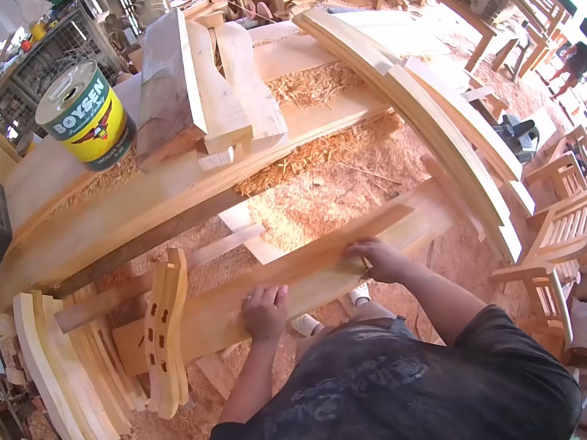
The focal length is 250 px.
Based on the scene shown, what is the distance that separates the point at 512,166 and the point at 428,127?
1.271 feet

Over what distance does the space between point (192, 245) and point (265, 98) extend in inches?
44.88

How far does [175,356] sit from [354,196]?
122.3 cm

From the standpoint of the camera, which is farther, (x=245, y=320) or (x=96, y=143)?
(x=245, y=320)

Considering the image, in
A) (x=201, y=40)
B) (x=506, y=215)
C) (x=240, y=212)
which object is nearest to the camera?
(x=201, y=40)

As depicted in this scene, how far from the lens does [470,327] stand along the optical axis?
29.0cm

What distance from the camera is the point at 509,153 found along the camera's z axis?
58.8cm

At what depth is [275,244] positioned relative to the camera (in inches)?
47.63

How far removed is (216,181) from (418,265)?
446 mm

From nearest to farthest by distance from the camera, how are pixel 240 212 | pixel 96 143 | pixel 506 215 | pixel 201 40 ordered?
pixel 96 143 < pixel 201 40 < pixel 506 215 < pixel 240 212

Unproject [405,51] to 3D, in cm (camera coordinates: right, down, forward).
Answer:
(39.1, -57.4, 66.1)

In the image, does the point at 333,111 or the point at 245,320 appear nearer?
the point at 245,320

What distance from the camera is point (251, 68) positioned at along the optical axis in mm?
493

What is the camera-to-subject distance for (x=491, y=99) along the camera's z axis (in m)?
1.298

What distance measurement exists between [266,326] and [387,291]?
113.8cm

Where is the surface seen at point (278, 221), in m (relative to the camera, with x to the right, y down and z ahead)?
(-0.076, 0.010, 1.325)

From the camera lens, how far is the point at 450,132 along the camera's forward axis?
526 mm

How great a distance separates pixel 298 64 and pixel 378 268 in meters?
0.535

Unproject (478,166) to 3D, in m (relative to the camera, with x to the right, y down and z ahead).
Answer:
(0.508, -0.141, 0.541)

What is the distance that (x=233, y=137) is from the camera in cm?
40.3

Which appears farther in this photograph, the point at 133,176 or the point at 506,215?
the point at 506,215

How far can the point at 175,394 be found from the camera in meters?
0.461

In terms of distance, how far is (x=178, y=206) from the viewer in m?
0.518
